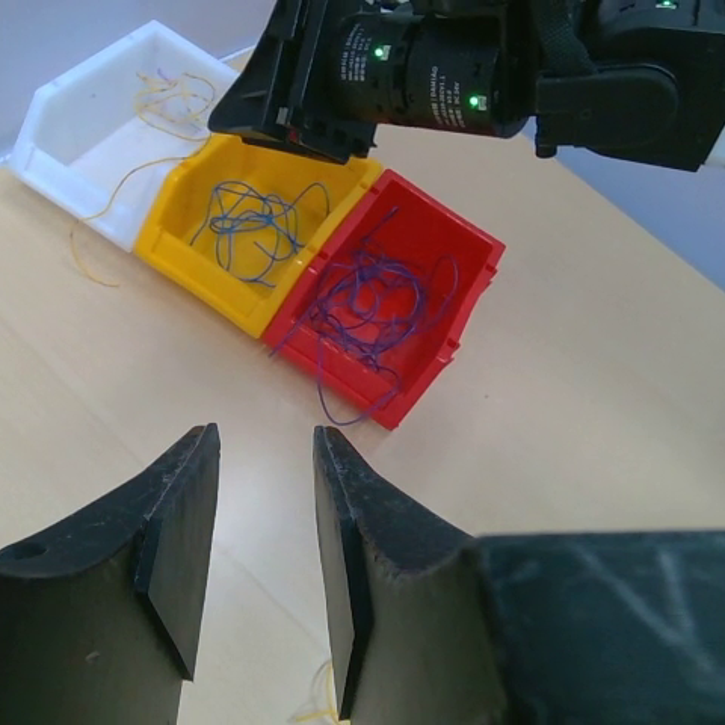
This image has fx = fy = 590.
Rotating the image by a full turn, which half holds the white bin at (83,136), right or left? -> Left
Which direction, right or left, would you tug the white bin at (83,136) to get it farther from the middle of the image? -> Left
